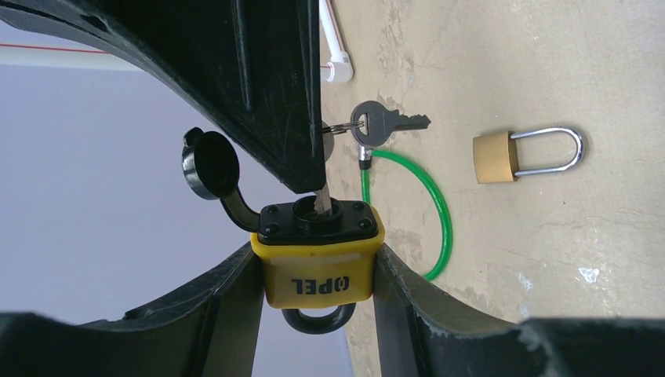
Would the small brass padlock located at (495, 147) appear on the right or left if this photo were shown unmirrored?
Right.
If the key located at (384, 121) and the small brass padlock located at (495, 147) exchange spots in this image, where does the small brass padlock located at (495, 147) sit relative to the key located at (384, 121), left or right?
Left.
Assuming they are the same real size, which would fill more of this camera's frame, the key located at (384, 121) or the small brass padlock located at (495, 147)?
The key.
Would a depth camera at this viewpoint give the key located at (384, 121) a lesser depth reading than the small brass padlock located at (495, 147)?
Yes.
